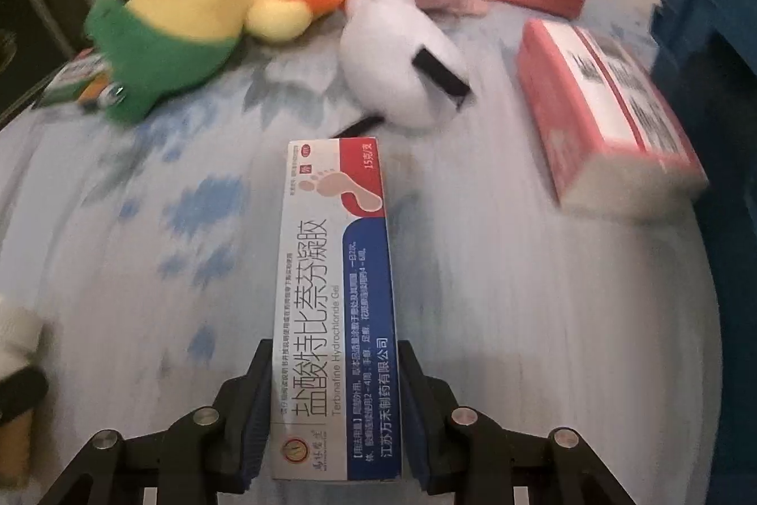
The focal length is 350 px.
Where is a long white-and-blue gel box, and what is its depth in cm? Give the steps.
Position in the image: (334, 303)
Edges: (275, 310), (393, 309)
Apparent size = √((393 − 275)² + (310 − 309)²) = 118 px
Real size ≈ 3.9 cm
Depth = focal length × real size / apparent size = 350 × 3.9 / 118 = 11.6 cm
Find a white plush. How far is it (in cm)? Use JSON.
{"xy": [399, 59], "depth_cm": 13.2}
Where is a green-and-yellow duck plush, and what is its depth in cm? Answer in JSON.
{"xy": [190, 14], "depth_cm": 15.2}
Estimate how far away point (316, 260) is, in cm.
11.9
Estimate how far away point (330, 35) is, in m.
0.216
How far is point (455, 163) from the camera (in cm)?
16.2
